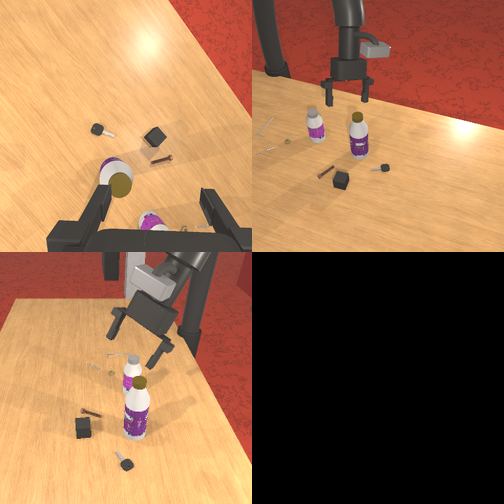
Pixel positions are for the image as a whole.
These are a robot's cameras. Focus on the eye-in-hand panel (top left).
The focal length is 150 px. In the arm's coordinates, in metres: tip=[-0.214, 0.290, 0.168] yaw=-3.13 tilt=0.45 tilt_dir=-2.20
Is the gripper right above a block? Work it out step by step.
Block: pixel (155, 137)
Spot straight below the gripper: (124, 166)
Offset right in the image ≈ 0.063 m
Offset up in the image ≈ 0.068 m
Image right, in the arm's axes = (cos(yaw), sin(yaw)) = (cos(-3.13), sin(-3.13)) = (-1.000, -0.012)
Image up, in the arm's axes = (-sin(yaw), cos(yaw)) = (0.012, -1.000)
Move = offset right * image right + offset up * image up = 0.063 * (-1.000, -0.012) + 0.068 * (0.012, -1.000) = (-0.062, -0.069) m
Goal = tip + move = (-0.214, 0.290) + (-0.062, -0.069) = (-0.276, 0.221) m
Distance to move = sqrt((-0.062)^2 + (-0.069)^2) = 0.093 m
Lined up (within 0.02 m)? 0.093 >= 0.02, so no
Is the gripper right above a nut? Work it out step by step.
Nut: pixel (184, 228)
Spot straight below the gripper: (124, 166)
Offset right in the image ≈ 0.151 m
Offset up in the image ≈ -0.144 m
Image right, in the arm's axes = (cos(yaw), sin(yaw)) = (cos(-3.13), sin(-3.13)) = (-1.000, -0.012)
Image up, in the arm's axes = (-sin(yaw), cos(yaw)) = (0.012, -1.000)
Move = offset right * image right + offset up * image up = 0.151 * (-1.000, -0.012) + (-0.144) * (0.012, -1.000) = (-0.153, 0.142) m
Goal = tip + move = (-0.214, 0.290) + (-0.153, 0.142) = (-0.367, 0.432) m
Distance to move = sqrt((-0.153)^2 + 0.142^2) = 0.209 m
Lined up (within 0.02 m)? 0.209 >= 0.02, so no
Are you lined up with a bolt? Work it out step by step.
Bolt: pixel (163, 159)
Spot straight below the gripper: (124, 166)
Offset right in the image ≈ 0.092 m
Offset up in the image ≈ 0.017 m
Image right, in the arm's axes = (cos(yaw), sin(yaw)) = (cos(-3.13), sin(-3.13)) = (-1.000, -0.012)
Image up, in the arm's axes = (-sin(yaw), cos(yaw)) = (0.012, -1.000)
Move = offset right * image right + offset up * image up = 0.092 * (-1.000, -0.012) + 0.017 * (0.012, -1.000) = (-0.092, -0.018) m
Goal = tip + move = (-0.214, 0.290) + (-0.092, -0.018) = (-0.306, 0.272) m
Distance to move = sqrt((-0.092)^2 + (-0.018)^2) = 0.094 m
Lined up (within 0.02 m)? 0.094 >= 0.02, so no
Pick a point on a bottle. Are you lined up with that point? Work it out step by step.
Bottle: pixel (117, 178)
Spot straight below the gripper: (124, 166)
Offset right in the image ≈ -0.031 m
Offset up in the image ≈ 0.002 m
Image right, in the arm's axes = (cos(yaw), sin(yaw)) = (cos(-3.13), sin(-3.13)) = (-1.000, -0.012)
Image up, in the arm's axes = (-sin(yaw), cos(yaw)) = (0.012, -1.000)
Move = offset right * image right + offset up * image up = -0.031 * (-1.000, -0.012) + 0.002 * (0.012, -1.000) = (0.031, -0.002) m
Goal = tip + move = (-0.214, 0.290) + (0.031, -0.002) = (-0.183, 0.288) m
Distance to move = sqrt(0.031^2 + (-0.002)^2) = 0.031 m
Lined up (within 0.02 m)? 0.031 >= 0.02, so no
